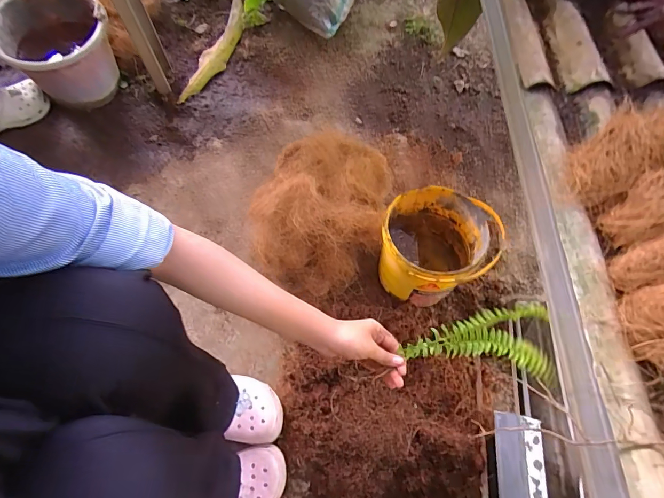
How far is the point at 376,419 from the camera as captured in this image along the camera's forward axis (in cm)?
64.9

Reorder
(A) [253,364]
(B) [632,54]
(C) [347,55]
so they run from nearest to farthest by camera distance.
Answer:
(B) [632,54] → (A) [253,364] → (C) [347,55]

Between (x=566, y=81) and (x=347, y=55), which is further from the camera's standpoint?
(x=347, y=55)

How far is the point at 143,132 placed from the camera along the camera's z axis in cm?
104.5

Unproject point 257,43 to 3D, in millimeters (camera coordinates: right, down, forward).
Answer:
(-237, -655, 1193)

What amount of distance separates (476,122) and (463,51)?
11.31 inches

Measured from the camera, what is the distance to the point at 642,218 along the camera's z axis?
14.42 inches

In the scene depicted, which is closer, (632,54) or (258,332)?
(632,54)

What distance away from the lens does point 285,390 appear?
2.358ft

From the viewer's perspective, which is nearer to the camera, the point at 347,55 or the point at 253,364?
the point at 253,364

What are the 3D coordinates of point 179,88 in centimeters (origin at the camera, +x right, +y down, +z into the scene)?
(-44.7, -46.8, 109.5)

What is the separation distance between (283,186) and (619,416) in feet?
2.00

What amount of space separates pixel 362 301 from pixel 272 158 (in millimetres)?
437

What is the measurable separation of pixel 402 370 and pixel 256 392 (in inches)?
11.98

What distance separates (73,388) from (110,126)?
1.00 m

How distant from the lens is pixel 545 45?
21.76 inches

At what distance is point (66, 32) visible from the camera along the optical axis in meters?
1.07

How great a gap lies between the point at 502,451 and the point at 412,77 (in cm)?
99.0

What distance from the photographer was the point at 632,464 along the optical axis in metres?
0.31

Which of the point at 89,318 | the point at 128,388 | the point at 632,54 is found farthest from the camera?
the point at 632,54

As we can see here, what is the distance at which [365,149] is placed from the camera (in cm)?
81.5

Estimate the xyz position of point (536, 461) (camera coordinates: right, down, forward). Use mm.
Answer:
(318, 330, 581)

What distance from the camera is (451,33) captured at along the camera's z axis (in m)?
1.05
